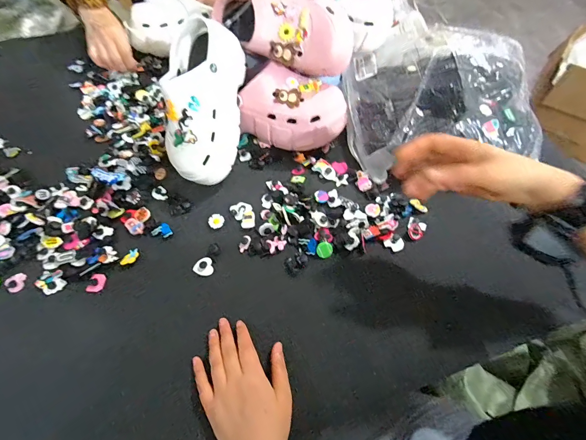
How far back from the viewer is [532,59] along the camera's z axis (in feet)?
7.16

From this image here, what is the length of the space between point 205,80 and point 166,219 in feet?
0.73

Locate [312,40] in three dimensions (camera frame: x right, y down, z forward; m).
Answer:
(0.029, -0.277, 0.477)

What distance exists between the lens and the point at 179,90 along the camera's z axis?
441 millimetres

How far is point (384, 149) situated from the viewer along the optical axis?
498mm

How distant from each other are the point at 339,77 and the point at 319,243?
13.02 inches

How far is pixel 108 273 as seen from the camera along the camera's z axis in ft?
1.46

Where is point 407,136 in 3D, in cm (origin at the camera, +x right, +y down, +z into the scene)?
(17.9, -13.0, 48.1)

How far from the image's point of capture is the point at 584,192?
0.32m

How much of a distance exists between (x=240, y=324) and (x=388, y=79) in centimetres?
46.0

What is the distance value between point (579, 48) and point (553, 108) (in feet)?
0.90

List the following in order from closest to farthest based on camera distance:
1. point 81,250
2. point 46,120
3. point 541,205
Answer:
point 541,205
point 81,250
point 46,120

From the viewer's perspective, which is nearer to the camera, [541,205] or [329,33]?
[541,205]

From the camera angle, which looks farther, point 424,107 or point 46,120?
point 46,120

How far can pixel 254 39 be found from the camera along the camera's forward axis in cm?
49.5

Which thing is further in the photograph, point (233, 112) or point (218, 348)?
point (233, 112)

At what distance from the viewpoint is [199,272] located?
1.471 feet

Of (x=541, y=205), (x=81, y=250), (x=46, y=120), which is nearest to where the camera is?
(x=541, y=205)

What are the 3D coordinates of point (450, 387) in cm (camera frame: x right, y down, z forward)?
(35.3, 37.4, 69.0)

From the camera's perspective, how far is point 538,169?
0.33 meters

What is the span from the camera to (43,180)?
0.54m

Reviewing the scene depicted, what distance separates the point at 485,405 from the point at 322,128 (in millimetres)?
738

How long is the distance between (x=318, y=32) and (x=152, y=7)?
44.0cm
